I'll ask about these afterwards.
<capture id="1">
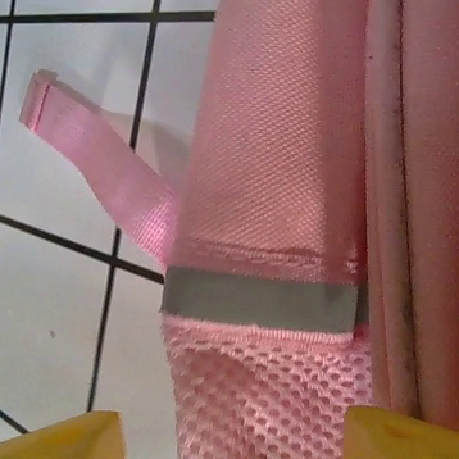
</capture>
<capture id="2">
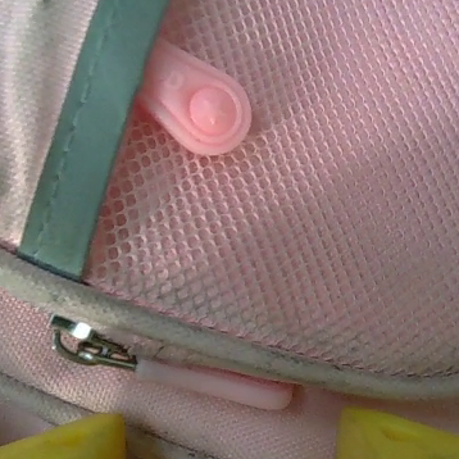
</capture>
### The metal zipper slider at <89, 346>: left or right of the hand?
left

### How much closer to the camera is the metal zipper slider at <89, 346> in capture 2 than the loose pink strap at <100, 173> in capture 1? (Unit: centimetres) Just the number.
12.4

